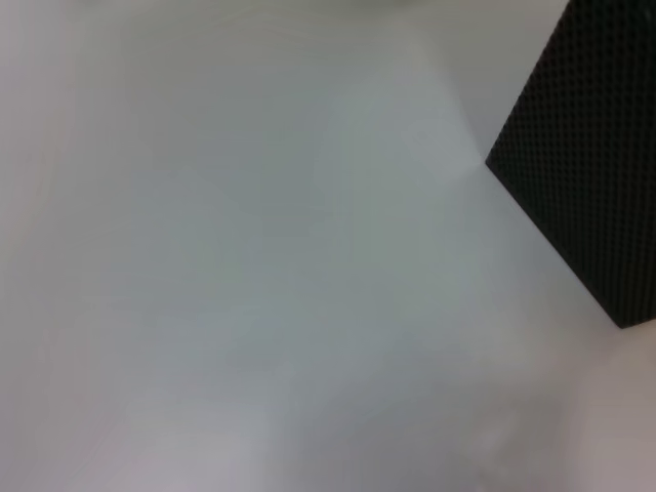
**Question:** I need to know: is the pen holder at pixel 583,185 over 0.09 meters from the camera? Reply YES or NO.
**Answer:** YES

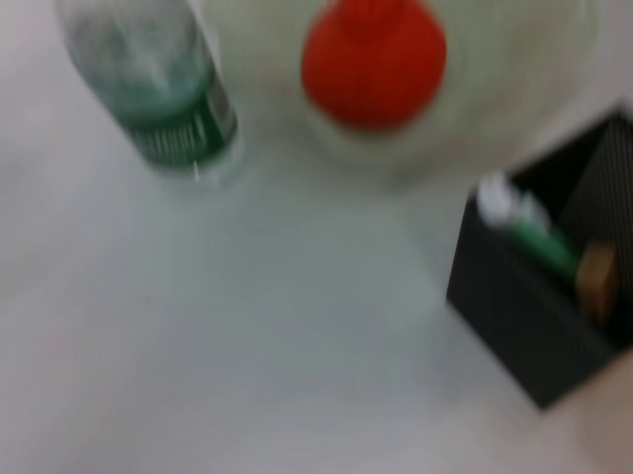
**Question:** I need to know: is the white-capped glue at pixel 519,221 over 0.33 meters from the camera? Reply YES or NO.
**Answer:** NO

